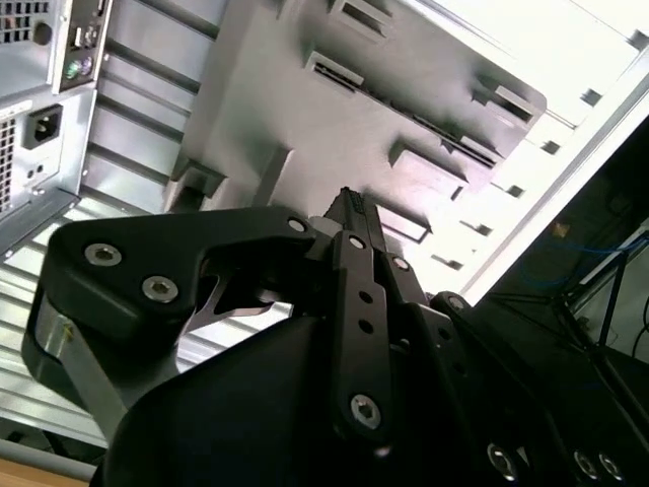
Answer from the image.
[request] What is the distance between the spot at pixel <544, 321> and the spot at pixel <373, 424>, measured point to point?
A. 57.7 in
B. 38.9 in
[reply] A
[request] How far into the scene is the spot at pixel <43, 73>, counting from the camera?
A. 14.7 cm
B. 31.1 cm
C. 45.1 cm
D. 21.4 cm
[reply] D
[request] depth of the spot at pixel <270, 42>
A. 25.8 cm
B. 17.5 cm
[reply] A
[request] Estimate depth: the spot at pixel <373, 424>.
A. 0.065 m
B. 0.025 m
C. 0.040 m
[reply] A
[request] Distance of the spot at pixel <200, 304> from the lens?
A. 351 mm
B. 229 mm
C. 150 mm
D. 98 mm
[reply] D
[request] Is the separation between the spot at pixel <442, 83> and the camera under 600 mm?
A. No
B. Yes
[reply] B
